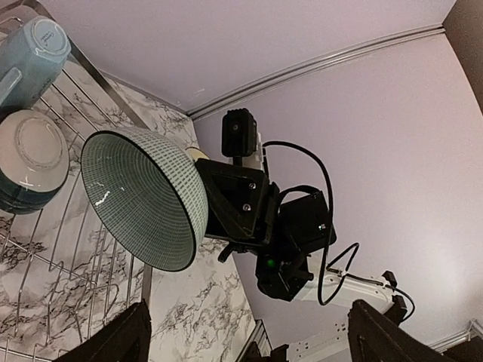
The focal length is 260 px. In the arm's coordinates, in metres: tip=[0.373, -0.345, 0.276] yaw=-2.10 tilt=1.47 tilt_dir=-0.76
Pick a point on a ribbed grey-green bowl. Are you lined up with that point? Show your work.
Ribbed grey-green bowl: at (145, 188)
Spot straight below the gripper: (13, 319)
Offset right in the picture ~ -0.009 m (as if seen from straight overhead; perspective puts the point's pixel right of the landing spot)
Offset up in the picture ~ 0.116 m
Picture right, in the arm's axes = (cos(yaw), sin(yaw)) = (cos(-2.10), sin(-2.10)) = (-0.505, -0.863)
Picture up, in the arm's axes = (-sin(yaw), cos(yaw)) = (0.863, -0.505)
Move = offset right * picture right + offset up * picture up = -0.009 * (-0.505, -0.863) + 0.116 * (0.863, -0.505) = (0.105, -0.051) m
Goal = tip + move = (0.373, -0.345) + (0.105, -0.051) = (0.478, -0.396) m
Length of the move = sqrt(0.105**2 + (-0.051)**2) = 0.117 m
Lined up (within 0.02 m)? 0.117 >= 0.02, so no
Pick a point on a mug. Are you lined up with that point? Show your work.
Mug: at (34, 151)
Spot straight below the gripper: (13, 319)
Offset right in the picture ~ -0.094 m (as if seen from straight overhead; perspective puts the point's pixel right of the landing spot)
Offset up in the picture ~ 0.125 m
Picture right, in the arm's axes = (cos(yaw), sin(yaw)) = (cos(-2.10), sin(-2.10)) = (-0.505, -0.863)
Picture up, in the arm's axes = (-sin(yaw), cos(yaw)) = (0.863, -0.505)
Move = offset right * picture right + offset up * picture up = -0.094 * (-0.505, -0.863) + 0.125 * (0.863, -0.505) = (0.155, 0.018) m
Goal = tip + move = (0.373, -0.345) + (0.155, 0.018) = (0.528, -0.327) m
Length of the move = sqrt(0.155**2 + 0.018**2) = 0.156 m
Lined up (within 0.02 m)? 0.156 >= 0.02, so no
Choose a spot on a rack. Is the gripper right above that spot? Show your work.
Rack: at (64, 262)
Spot straight below the gripper: (13, 319)
Offset right in the picture ~ 0.029 m
Offset up in the picture ~ 0.101 m
Picture right, in the arm's axes = (cos(yaw), sin(yaw)) = (cos(-2.10), sin(-2.10)) = (-0.505, -0.863)
Picture up, in the arm's axes = (-sin(yaw), cos(yaw)) = (0.863, -0.505)
Move = offset right * picture right + offset up * picture up = 0.029 * (-0.505, -0.863) + 0.101 * (0.863, -0.505) = (0.073, -0.076) m
Goal = tip + move = (0.373, -0.345) + (0.073, -0.076) = (0.446, -0.421) m
Length of the move = sqrt(0.073**2 + (-0.076)**2) = 0.105 m
Lined up (within 0.02 m)? 0.105 >= 0.02, so no
